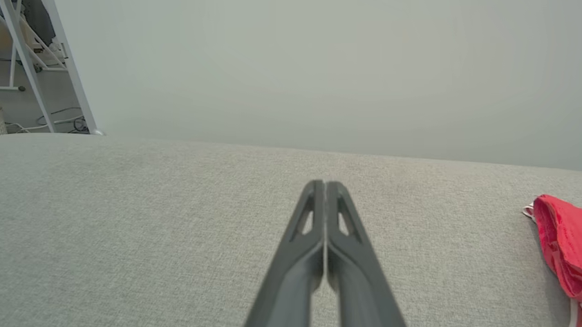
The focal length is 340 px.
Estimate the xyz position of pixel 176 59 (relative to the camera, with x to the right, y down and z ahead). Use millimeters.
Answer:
(-245, -223, 737)

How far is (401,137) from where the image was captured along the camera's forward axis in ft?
2.266

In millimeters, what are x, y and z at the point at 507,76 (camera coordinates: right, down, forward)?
(389, -156, 579)

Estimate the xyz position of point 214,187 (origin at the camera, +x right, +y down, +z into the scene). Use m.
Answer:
(-0.087, 0.028, 0.395)

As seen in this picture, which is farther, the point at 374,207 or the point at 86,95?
the point at 86,95

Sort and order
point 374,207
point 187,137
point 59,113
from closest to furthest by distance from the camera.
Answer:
point 374,207, point 187,137, point 59,113

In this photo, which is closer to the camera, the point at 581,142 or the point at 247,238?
the point at 247,238

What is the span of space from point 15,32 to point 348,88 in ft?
4.579

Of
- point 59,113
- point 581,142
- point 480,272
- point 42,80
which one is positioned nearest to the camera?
point 480,272

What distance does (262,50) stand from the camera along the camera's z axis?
67.6 cm

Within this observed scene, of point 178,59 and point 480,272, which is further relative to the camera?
point 178,59

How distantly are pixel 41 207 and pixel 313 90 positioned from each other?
0.485m

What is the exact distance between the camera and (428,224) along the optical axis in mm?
326

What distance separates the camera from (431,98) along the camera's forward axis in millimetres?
634

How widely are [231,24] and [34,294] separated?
21.58 inches

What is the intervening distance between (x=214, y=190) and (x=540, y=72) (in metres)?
0.584

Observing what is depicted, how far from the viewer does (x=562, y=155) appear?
2.035 ft

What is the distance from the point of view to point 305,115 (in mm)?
724

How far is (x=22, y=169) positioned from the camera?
0.460 meters

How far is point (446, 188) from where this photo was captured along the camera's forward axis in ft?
1.266

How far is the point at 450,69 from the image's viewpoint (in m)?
0.599

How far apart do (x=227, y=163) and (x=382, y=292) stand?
401mm

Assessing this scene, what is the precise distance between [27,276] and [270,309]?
32.5cm
